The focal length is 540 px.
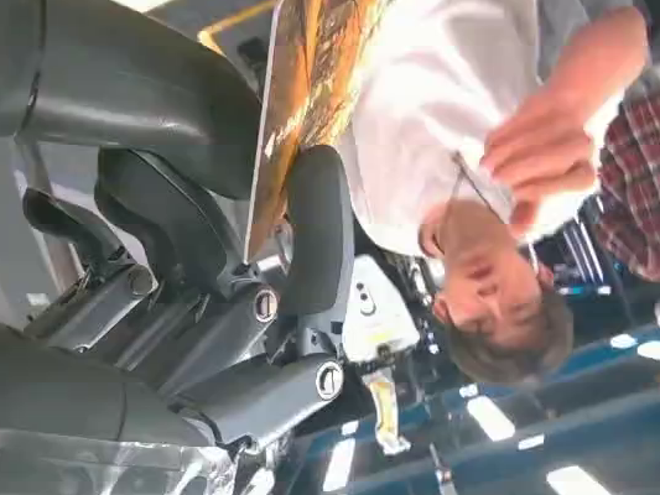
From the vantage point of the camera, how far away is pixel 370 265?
204.9cm

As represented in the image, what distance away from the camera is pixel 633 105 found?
2033 millimetres

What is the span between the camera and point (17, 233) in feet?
4.427

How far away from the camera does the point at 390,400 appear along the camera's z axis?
198.0 centimetres

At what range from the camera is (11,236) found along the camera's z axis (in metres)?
1.322
